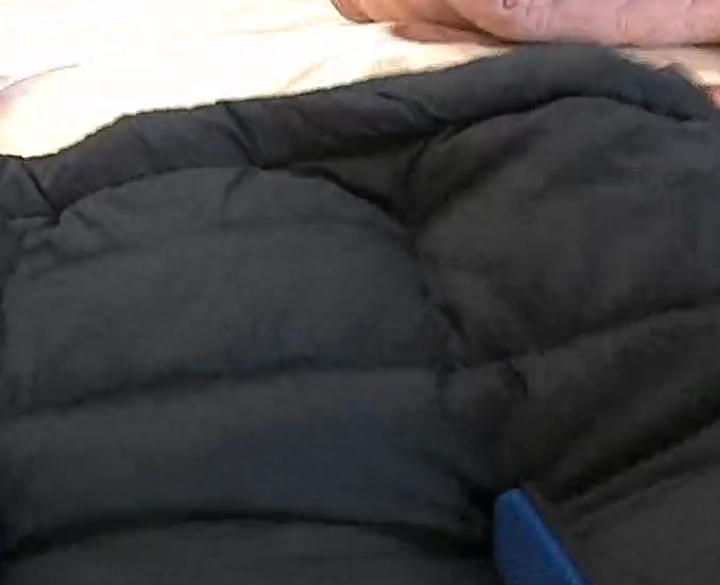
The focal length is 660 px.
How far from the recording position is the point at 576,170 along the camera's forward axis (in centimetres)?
13.7

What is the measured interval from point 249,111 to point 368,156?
0.030 m

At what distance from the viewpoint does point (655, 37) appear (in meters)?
0.344

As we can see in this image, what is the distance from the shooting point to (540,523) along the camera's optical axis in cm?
10.1

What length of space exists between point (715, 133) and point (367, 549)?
0.457 feet

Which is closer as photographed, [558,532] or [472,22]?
[558,532]

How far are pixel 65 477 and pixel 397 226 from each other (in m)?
0.087

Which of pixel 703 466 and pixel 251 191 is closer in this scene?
pixel 703 466

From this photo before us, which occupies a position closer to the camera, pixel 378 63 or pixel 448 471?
pixel 448 471

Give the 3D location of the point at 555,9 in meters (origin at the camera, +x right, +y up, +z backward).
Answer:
(0.111, 0.151, -0.320)

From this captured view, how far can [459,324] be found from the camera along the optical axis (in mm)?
129

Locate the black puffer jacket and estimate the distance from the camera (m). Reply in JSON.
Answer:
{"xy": [238, 321], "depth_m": 0.119}

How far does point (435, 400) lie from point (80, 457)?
0.212ft

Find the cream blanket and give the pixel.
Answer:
[195, 34]

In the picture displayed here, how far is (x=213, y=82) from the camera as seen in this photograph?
29.1 cm

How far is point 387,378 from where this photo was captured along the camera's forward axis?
11.9 cm

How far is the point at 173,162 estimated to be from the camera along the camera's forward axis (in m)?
0.146

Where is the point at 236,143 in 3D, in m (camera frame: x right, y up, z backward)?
(-0.028, 0.035, -0.148)

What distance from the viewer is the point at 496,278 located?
13.0cm
